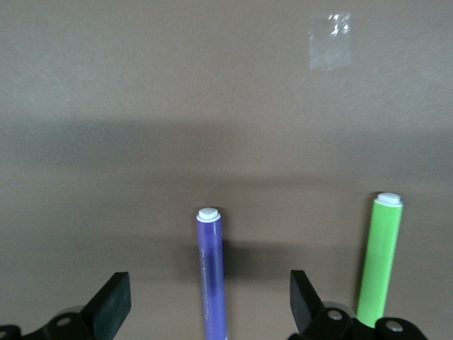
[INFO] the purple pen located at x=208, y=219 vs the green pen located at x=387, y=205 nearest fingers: the purple pen
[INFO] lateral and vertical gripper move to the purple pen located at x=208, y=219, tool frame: left: 0.3 cm, up: 3.2 cm
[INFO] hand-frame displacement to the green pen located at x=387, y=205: right: 10.8 cm, up: 4.2 cm, forward: 0.7 cm
